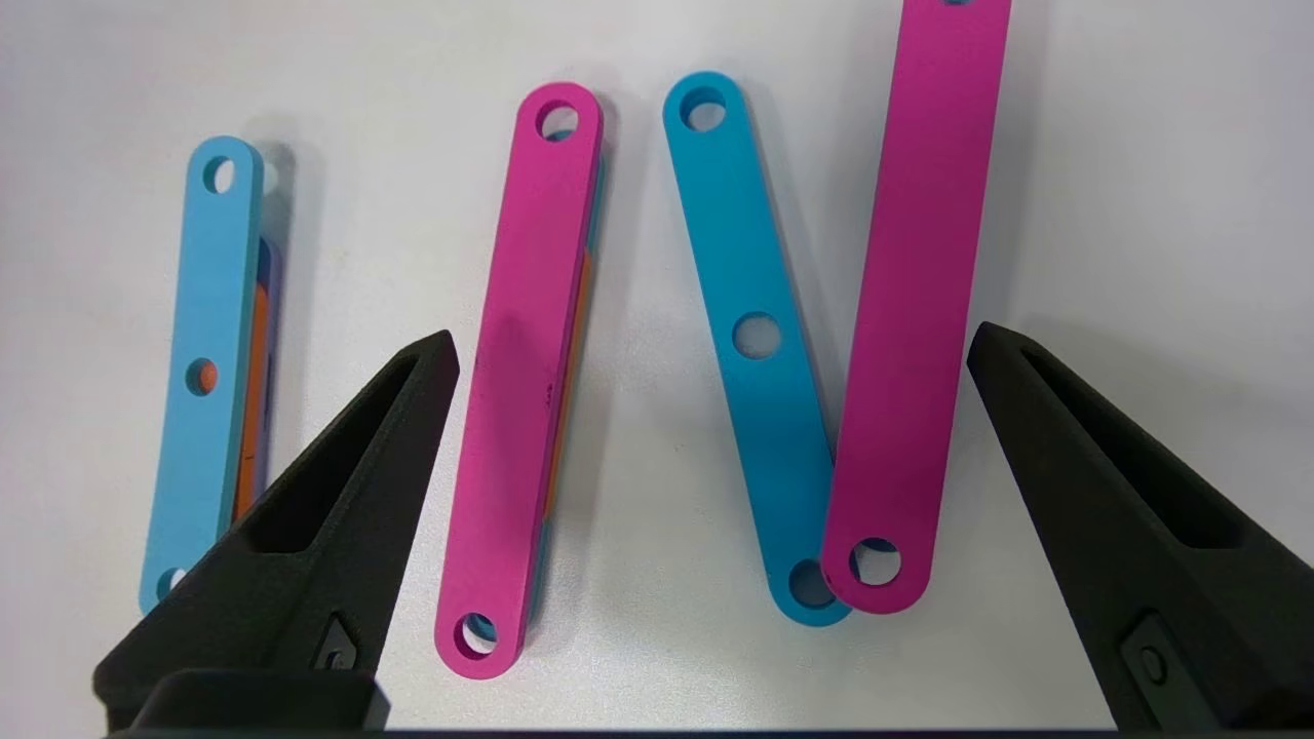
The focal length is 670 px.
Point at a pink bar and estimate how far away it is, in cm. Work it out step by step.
Position in the image: (905, 365)
Endpoints: (862, 294), (967, 310)
Apparent size = sqrt((967 - 862)**2 + (310 - 294)**2) = 106 px
Actual size ~ 1.9 cm
Depth = focal length * actual size / apparent size = 670 * 1.9 / 106 = 12.0 cm
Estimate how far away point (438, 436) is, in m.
0.12
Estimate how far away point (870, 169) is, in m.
0.14
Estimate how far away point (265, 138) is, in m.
0.18
